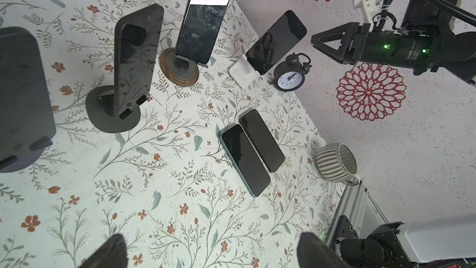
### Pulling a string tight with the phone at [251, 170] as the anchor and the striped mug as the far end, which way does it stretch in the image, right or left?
Right

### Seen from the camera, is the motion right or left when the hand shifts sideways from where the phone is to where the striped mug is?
Right

